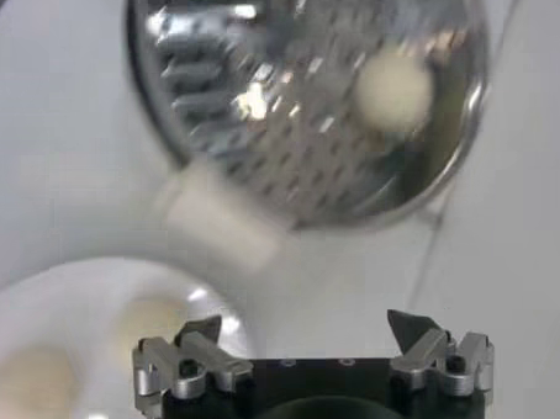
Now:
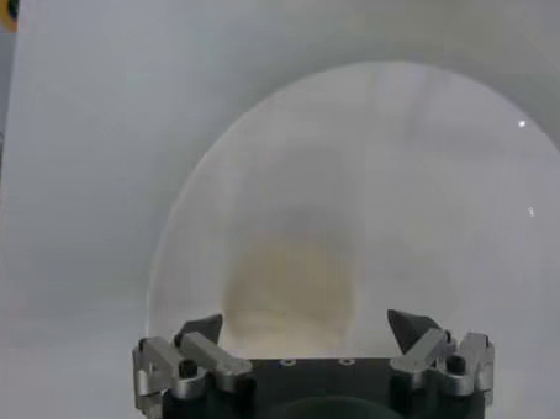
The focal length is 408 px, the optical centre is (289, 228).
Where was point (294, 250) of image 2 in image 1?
[49, 355]
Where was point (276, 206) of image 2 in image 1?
[45, 326]
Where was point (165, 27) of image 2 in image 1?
[9, 200]
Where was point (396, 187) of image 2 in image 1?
[134, 330]
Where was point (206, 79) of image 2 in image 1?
[26, 236]
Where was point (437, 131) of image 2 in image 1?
[168, 303]
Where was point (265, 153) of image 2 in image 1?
[45, 295]
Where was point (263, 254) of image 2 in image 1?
[25, 354]
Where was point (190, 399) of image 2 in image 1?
on the gripper
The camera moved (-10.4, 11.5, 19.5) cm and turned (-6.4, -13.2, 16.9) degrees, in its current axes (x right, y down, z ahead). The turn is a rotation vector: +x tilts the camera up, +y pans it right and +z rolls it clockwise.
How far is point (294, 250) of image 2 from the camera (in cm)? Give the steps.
Match in image 1: (49, 355)
Lens distortion: small
With the camera's turn undone = (49, 355) rotated by (6.4, 13.2, -16.9) degrees = (200, 342)
Parallax in x = 200 - 294 = -94 px
Pixels from centre = 200 - 289 = -89 px
Depth = (focal length * move right - pixels from centre * move ahead) / parallax = (408 * (-10.4) - (-89) * 19.5) / (-94) = (-4243.2 - (-1735.5)) / (-94) = -2507.7 / (-94) = 26.7 cm
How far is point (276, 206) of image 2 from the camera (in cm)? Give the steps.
Match in image 1: (45, 326)
Lens distortion: small
With the camera's turn undone = (45, 326) rotated by (6.4, 13.2, -16.9) degrees = (189, 318)
Parallax in y = 318 - 206 = 112 px
Pixels from centre = 318 - 228 = 90 px
Depth = (focal length * move down - pixels from centre * move ahead) / parallax = (408 * 11.5 - 90 * 19.5) / 112 = (4692 - 1755) / 112 = 2937 / 112 = 26.2 cm
